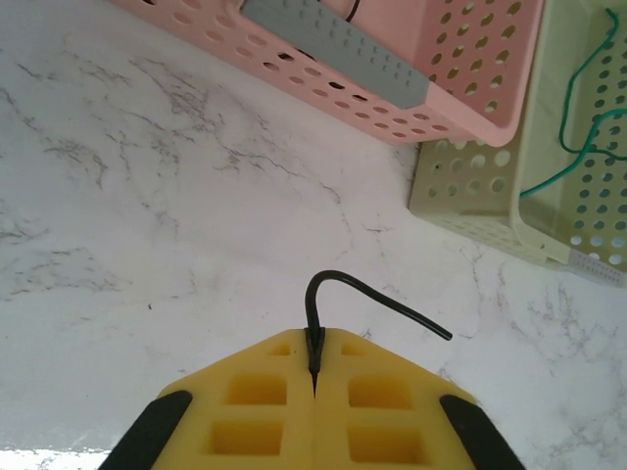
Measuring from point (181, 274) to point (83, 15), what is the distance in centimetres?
12.4

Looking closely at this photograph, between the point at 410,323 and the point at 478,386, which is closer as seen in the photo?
the point at 410,323

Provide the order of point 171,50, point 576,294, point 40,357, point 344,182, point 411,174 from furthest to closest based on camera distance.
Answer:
point 576,294 > point 411,174 > point 344,182 > point 171,50 > point 40,357

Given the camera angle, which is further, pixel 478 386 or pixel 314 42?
pixel 478 386

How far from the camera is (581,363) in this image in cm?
40.3

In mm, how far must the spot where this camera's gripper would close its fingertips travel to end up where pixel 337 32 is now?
107

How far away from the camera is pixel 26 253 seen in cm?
15.8

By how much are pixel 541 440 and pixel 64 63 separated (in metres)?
0.475

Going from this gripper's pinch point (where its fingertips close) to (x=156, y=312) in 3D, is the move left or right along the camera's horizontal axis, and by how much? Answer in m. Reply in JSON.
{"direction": "left", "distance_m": 0.077}

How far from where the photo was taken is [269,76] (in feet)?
0.648

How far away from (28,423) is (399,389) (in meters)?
0.170

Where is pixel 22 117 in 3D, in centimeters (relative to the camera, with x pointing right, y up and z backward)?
(-11.9, 4.8, -15.5)

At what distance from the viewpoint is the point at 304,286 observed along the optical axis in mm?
226

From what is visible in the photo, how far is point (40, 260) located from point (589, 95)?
1.508 feet

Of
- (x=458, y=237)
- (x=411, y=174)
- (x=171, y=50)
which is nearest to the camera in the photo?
(x=171, y=50)

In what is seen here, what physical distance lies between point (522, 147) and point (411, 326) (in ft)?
0.460

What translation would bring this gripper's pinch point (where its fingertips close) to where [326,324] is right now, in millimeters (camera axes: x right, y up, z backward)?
(8, -26, -140)

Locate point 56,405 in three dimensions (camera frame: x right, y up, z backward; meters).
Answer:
(-0.111, -0.075, -0.164)

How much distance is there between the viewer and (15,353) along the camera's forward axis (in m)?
0.157

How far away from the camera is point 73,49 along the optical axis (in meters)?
0.164

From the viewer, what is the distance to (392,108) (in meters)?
0.194

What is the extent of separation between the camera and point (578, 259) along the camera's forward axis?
0.227 metres

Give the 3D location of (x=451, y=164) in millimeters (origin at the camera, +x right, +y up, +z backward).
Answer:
(86, 43, -236)

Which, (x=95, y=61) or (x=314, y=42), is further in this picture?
(x=95, y=61)

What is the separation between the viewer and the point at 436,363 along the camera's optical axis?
28.7 centimetres

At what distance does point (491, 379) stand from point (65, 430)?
1.007 ft

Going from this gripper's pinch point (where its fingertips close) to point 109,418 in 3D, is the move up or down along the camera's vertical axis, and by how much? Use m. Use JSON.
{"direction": "down", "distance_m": 0.056}
